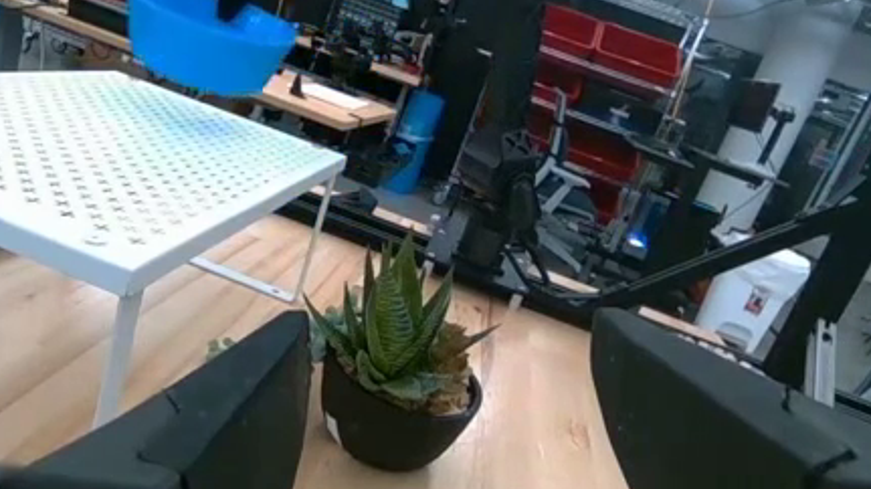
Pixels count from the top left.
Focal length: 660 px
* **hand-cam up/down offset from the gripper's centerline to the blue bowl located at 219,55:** Up by 1.8 cm.
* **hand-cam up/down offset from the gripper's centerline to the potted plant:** Down by 14.6 cm.
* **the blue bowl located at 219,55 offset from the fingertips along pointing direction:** 33.4 cm.
